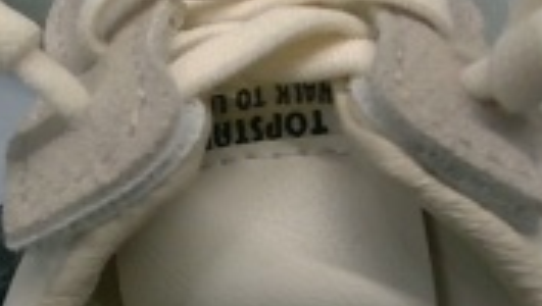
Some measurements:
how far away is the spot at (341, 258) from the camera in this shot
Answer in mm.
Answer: 69 mm.
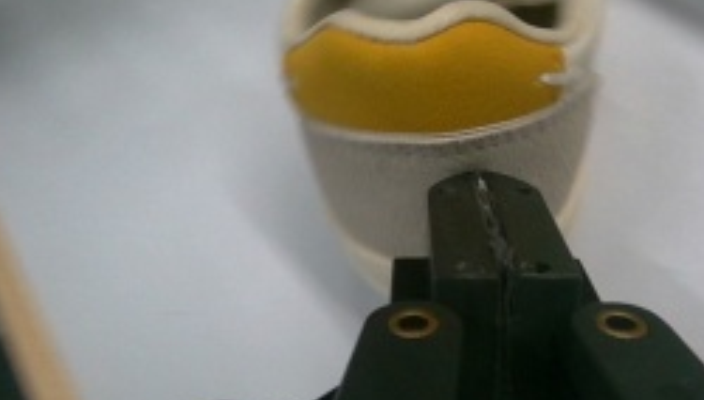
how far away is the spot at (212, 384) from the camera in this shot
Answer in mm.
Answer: 151 mm.
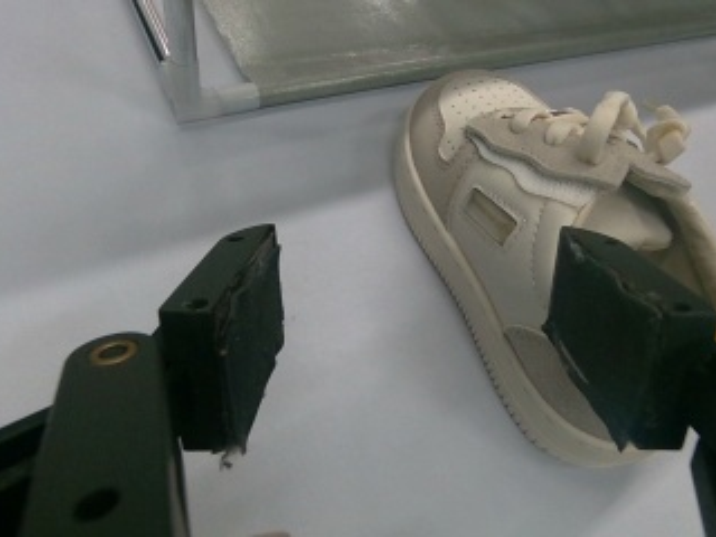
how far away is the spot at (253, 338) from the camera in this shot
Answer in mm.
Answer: 90 mm.
